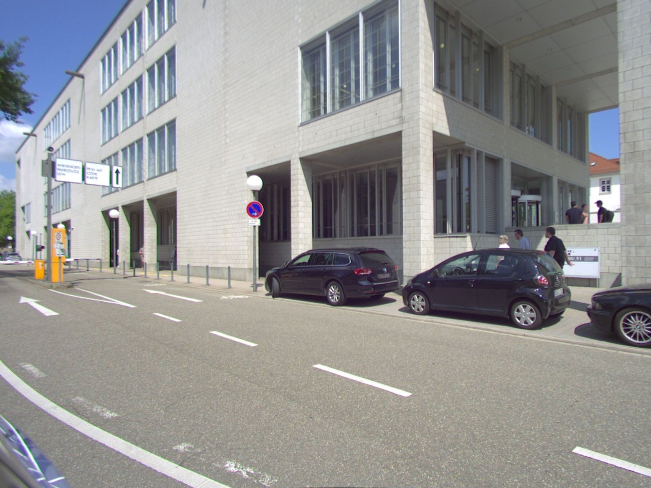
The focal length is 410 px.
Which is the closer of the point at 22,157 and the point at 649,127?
the point at 649,127

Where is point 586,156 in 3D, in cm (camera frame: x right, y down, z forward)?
(1488, -483, 2241)

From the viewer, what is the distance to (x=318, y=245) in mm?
18533

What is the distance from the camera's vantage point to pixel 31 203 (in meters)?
63.2

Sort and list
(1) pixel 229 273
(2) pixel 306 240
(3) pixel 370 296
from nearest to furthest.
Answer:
(3) pixel 370 296
(2) pixel 306 240
(1) pixel 229 273

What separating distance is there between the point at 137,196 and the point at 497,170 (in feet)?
78.0

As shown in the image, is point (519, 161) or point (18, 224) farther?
point (18, 224)

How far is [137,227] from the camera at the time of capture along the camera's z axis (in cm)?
3791

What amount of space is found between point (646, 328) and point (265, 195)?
19.8 metres

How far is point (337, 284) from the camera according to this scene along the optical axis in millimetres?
10559

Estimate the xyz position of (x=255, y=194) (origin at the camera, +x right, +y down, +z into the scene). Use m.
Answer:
(-3.16, -2.16, 18.59)

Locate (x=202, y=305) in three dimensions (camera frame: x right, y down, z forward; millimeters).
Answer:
(-3441, 1682, 11581)

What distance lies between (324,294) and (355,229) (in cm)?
686

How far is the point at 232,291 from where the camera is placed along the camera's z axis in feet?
49.0

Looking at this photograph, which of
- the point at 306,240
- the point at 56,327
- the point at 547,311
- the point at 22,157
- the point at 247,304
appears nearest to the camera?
the point at 547,311

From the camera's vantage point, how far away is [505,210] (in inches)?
591

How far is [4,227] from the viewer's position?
269 ft

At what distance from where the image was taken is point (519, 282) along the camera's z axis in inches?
290

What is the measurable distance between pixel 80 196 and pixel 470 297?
4244 cm

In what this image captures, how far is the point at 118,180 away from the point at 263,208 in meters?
10.2

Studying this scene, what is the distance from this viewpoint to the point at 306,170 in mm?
15696

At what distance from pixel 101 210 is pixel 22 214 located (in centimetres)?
4898

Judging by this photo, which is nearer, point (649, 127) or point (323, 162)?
point (649, 127)
